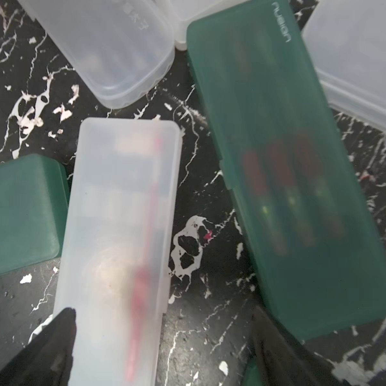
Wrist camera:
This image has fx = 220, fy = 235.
From the end effector fingertips to the dark green case near (293, 167) it is 11.3 centimetres.
Relative to where the gripper currently aims, the frosted pencil case near (119, 217) lies 2.9 centimetres to the left and 1.6 centimetres up.
Ignoring sideways offset, the frosted pencil case near (119, 217) is ahead of the fingertips along the tool axis by 5.2 centimetres.
